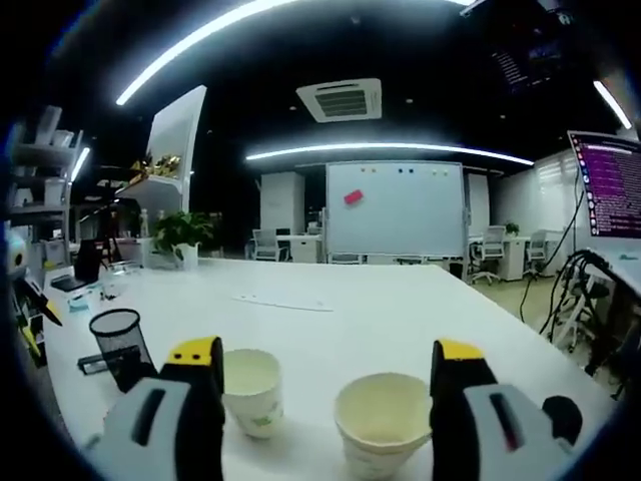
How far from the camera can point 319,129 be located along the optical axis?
3.297 m

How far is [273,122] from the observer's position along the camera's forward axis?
2.954 meters

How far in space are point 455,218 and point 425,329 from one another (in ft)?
3.341

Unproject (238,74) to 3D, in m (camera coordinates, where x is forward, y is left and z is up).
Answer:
(1.684, 1.042, 1.908)

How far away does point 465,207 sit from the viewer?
112.7 centimetres

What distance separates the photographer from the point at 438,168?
3.770ft

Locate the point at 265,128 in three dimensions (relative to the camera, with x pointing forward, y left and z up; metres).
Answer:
(3.116, 1.089, 1.915)

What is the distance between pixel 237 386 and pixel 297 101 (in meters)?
3.084

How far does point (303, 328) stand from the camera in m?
0.410

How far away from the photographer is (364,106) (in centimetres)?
229.8

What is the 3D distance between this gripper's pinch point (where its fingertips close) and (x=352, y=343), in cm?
25.7

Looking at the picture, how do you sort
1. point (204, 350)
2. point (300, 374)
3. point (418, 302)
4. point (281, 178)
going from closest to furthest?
point (204, 350) → point (300, 374) → point (418, 302) → point (281, 178)

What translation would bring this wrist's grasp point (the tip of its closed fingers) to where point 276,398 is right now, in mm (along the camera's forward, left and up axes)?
(12, 56, -78)

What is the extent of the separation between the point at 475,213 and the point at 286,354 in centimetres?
595.5

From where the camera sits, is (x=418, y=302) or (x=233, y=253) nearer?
(x=418, y=302)

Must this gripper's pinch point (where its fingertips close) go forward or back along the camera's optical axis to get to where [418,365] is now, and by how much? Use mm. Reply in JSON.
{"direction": "forward", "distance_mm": 132}

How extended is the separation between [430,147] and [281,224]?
4.329 metres

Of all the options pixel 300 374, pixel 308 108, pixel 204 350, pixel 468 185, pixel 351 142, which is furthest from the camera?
pixel 468 185

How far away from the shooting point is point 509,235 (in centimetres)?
286.6

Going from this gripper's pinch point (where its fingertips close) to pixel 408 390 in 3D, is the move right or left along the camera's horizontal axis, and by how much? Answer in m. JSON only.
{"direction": "right", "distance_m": 0.042}

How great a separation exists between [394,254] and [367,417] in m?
1.227

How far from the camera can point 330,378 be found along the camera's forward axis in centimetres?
24.9

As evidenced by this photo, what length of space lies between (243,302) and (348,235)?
2.883 feet

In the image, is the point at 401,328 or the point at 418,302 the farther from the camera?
the point at 418,302

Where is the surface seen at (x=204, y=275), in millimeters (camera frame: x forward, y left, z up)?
(846, 578, -156)

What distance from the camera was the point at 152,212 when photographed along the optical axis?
1147 mm

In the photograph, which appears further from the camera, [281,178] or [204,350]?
[281,178]
